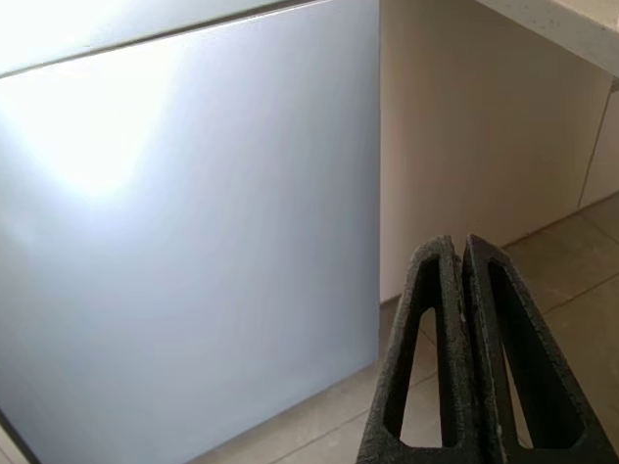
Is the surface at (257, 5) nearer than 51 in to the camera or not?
yes
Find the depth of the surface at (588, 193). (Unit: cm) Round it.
148 cm
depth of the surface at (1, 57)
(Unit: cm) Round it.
67 cm
